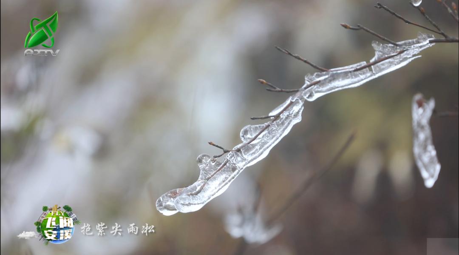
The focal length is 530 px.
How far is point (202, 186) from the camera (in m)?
0.28
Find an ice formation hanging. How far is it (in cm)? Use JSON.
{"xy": [282, 125], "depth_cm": 28.4}
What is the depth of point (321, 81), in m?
0.28
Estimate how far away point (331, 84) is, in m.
0.28
